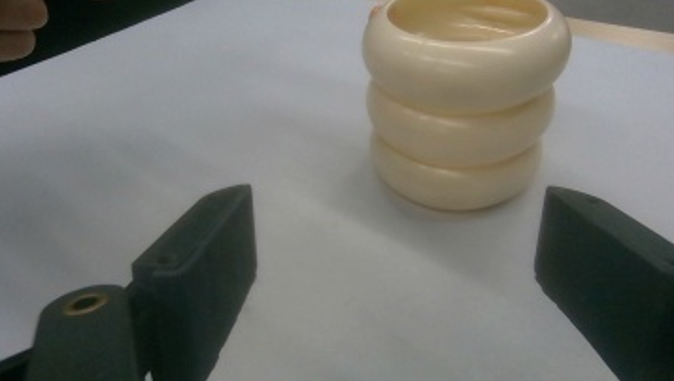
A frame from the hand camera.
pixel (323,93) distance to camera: 35 centimeters.
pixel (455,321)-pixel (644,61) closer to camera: Pixel (455,321).
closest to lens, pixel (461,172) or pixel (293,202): Pixel (461,172).
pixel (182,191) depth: 28 centimeters.
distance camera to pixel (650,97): 30 centimeters.
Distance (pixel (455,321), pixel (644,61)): 31 centimeters.
